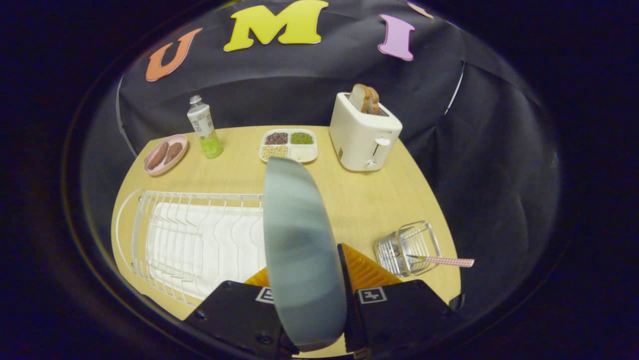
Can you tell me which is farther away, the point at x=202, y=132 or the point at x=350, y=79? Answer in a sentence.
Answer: The point at x=350, y=79 is more distant.
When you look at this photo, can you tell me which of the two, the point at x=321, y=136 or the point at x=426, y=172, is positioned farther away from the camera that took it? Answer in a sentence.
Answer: That's the point at x=426, y=172.
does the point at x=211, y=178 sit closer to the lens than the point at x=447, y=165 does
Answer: yes
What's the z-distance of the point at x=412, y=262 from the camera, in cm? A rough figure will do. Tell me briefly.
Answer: About 24 cm from the camera.
